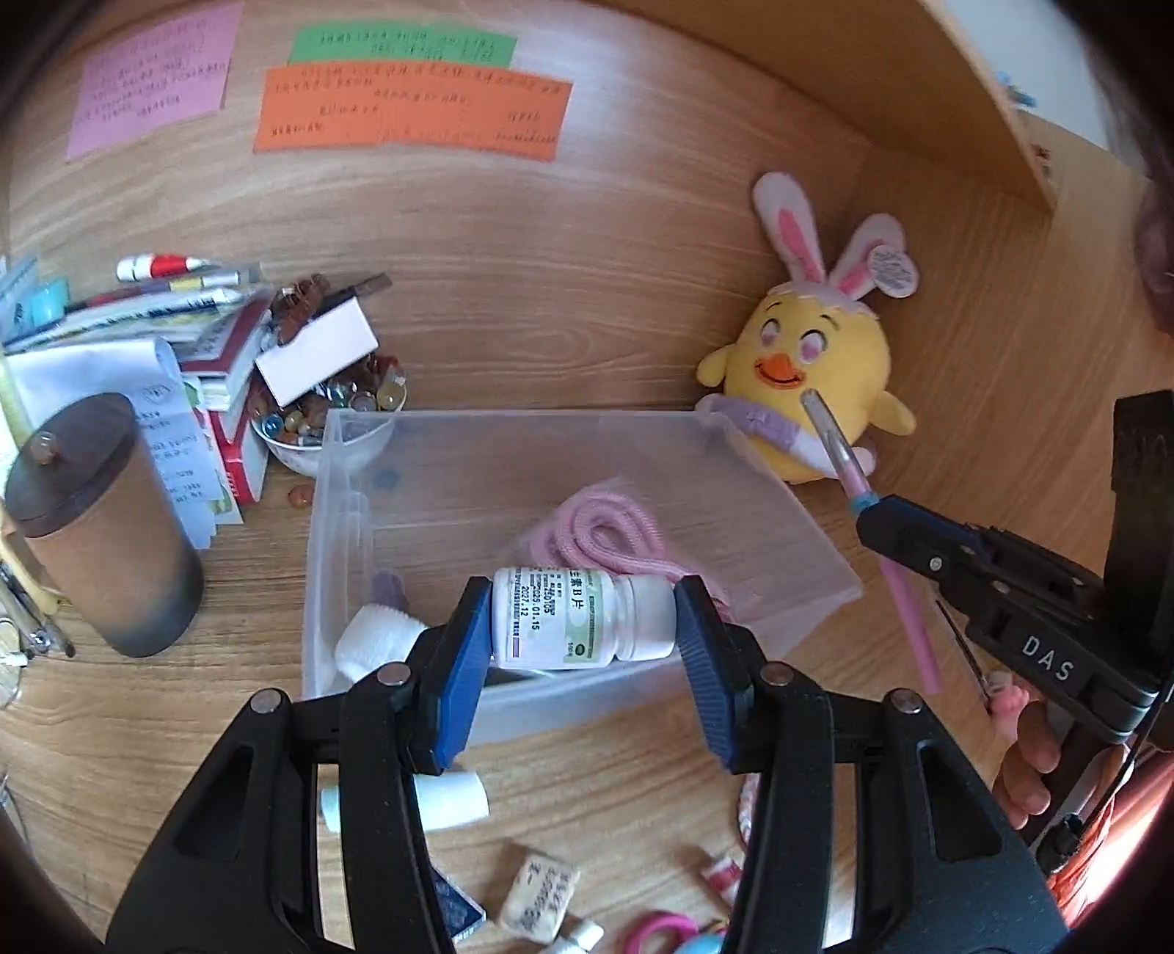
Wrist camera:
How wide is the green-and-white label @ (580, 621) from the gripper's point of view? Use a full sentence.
The width of the green-and-white label @ (580, 621) is 2.4 centimetres.
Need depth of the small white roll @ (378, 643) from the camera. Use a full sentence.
From the viewpoint of this photo, the small white roll @ (378, 643) is 13.6 centimetres away.
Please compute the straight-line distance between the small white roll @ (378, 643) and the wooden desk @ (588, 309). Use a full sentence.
A straight line from the small white roll @ (378, 643) to the wooden desk @ (588, 309) would be 30.2 centimetres long.
